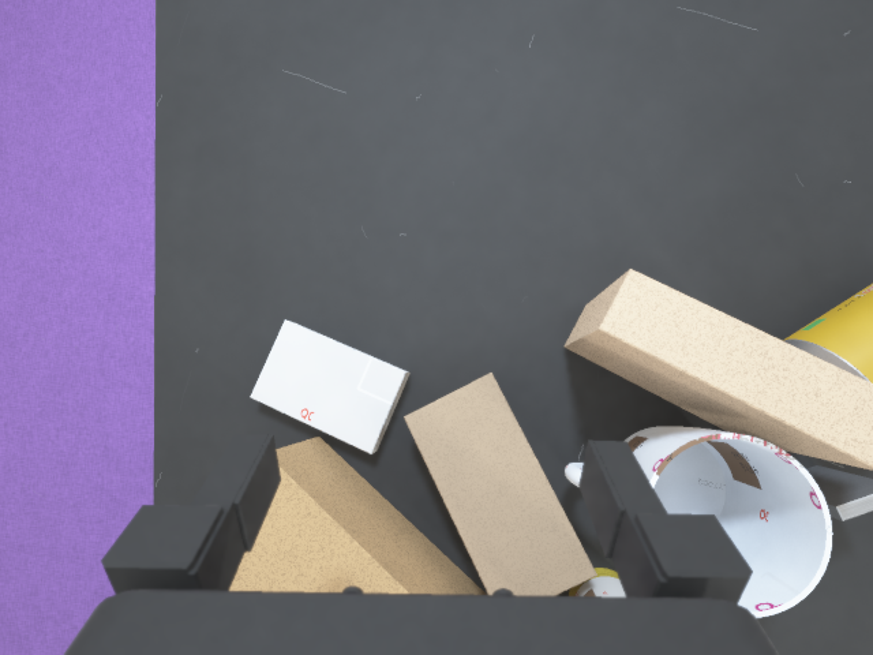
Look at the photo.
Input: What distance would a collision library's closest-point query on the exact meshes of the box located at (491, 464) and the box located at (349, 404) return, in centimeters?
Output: 1.5
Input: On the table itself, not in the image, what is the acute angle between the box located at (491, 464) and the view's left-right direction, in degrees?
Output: 63
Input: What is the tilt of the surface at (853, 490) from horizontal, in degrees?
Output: 90
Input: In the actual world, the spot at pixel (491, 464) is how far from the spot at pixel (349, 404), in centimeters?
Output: 11.4
